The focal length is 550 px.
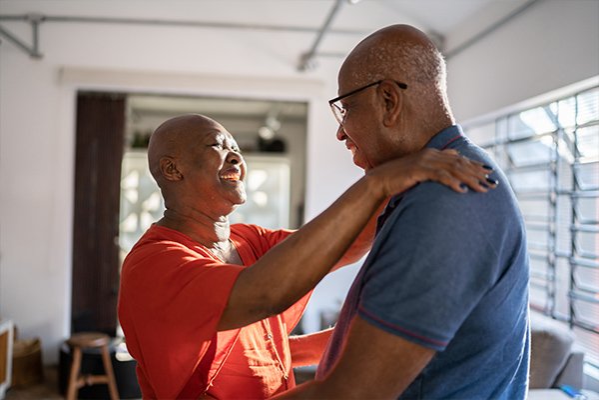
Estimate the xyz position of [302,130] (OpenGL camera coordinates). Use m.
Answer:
(0.07, 1.34, -10.58)

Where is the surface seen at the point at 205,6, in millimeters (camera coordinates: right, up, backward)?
(-954, 1953, -5520)

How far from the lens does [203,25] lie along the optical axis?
214 inches

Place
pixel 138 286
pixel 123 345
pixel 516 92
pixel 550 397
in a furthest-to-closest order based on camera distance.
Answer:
pixel 123 345
pixel 516 92
pixel 550 397
pixel 138 286

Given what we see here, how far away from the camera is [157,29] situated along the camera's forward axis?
546 cm

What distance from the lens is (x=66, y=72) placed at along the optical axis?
5.31 m

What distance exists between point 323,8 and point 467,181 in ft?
16.8

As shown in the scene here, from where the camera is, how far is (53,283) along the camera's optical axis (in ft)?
17.7

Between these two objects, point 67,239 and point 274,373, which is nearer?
point 274,373

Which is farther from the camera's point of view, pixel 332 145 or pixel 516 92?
pixel 332 145

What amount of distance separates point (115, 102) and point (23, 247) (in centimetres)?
170

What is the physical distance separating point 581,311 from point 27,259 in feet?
16.1

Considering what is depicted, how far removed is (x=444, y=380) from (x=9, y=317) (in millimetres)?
5392

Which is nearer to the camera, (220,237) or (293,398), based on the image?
(293,398)

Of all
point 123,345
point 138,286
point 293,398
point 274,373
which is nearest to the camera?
point 293,398

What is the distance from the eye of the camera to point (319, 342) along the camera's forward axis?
65.9 inches

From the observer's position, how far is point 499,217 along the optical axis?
96 cm

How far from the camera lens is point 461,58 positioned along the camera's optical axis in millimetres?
5172

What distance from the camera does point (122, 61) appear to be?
5.42 m

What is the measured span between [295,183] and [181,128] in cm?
863

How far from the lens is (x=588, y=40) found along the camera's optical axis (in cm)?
324

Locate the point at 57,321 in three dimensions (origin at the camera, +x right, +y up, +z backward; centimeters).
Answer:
(-239, -120, -539)

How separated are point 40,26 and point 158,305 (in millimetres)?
5142
